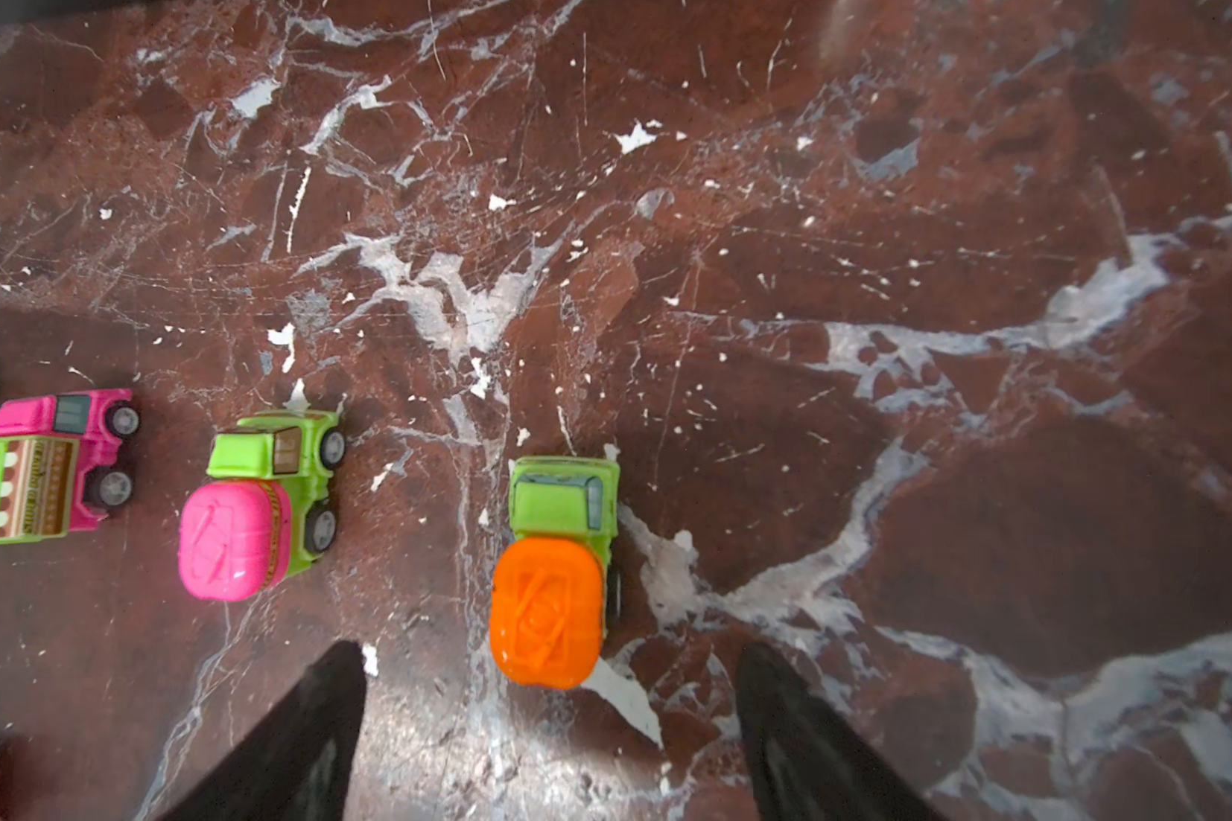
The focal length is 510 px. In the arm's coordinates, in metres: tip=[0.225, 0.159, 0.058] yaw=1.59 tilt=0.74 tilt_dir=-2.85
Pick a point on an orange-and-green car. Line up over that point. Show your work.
Orange-and-green car: pixel (549, 592)
Spot straight below the gripper: (553, 644)
Gap right in the image ≈ -0.001 m
Gap up in the image ≈ 0.010 m
Image right, in the arm's axes = (cos(yaw), sin(yaw)) = (cos(1.59), sin(1.59)) = (-0.019, 1.000)
Image up, in the arm's axes = (-sin(yaw), cos(yaw)) = (-1.000, -0.019)
Move = gap right × image right + gap up × image up = -0.001 × (-0.019, 1.000) + 0.010 × (-1.000, -0.019) = (-0.010, -0.001) m
New position = tip + move = (0.225, 0.159) + (-0.010, -0.001) = (0.215, 0.158) m
Distance to move = √((-0.010)² + (-0.001)²) = 0.010 m
Lined up already (within 0.02 m)? 0.010 < 0.02, so yes
